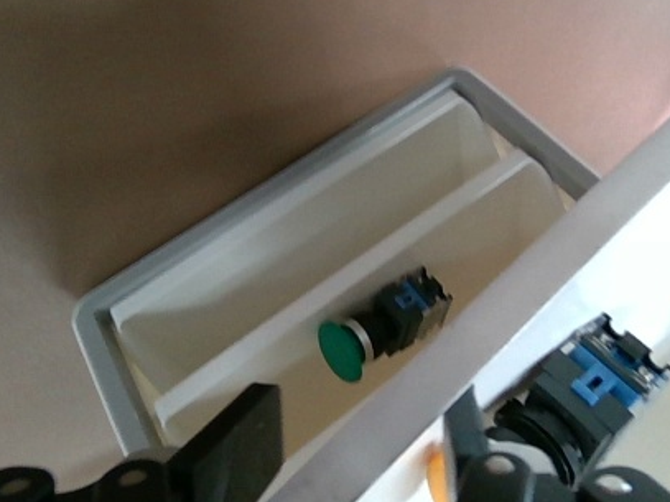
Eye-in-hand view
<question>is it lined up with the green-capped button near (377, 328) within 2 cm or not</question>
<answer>no</answer>
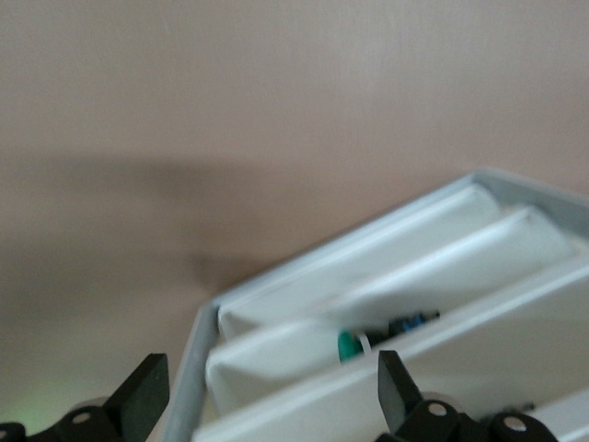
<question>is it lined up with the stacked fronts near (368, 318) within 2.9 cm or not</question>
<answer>no</answer>
